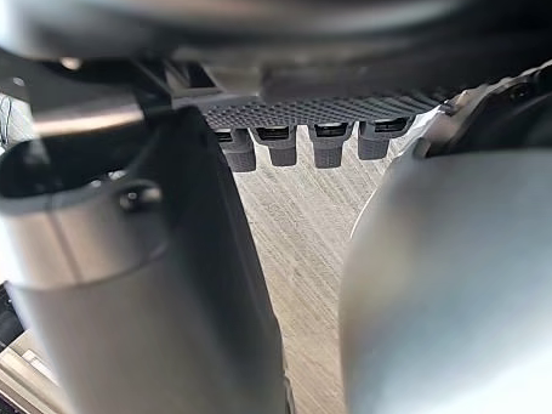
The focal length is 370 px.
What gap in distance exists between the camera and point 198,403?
0.06 m

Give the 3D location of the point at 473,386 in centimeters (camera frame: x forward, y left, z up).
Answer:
(5.5, -3.1, -2.8)

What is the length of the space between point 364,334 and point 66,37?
0.07 metres

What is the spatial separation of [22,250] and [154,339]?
21mm

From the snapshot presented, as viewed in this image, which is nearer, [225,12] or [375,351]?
[225,12]

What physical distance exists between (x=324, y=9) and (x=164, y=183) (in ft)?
0.10

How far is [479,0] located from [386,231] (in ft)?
0.15

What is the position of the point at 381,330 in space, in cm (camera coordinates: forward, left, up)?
(7.0, -2.1, -2.4)

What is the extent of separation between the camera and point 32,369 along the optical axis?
1288mm

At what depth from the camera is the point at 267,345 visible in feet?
0.24

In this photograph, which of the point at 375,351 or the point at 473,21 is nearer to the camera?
the point at 473,21

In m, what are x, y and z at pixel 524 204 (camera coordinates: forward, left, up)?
(0.059, -0.042, 0.000)

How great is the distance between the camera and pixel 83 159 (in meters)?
0.06

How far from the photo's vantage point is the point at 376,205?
0.09 m

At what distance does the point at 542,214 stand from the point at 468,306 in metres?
0.02

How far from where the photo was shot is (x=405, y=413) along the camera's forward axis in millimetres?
61

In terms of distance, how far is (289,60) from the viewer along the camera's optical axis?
2.15 inches

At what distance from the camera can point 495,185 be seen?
0.07m

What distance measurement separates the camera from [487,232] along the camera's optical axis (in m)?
0.06
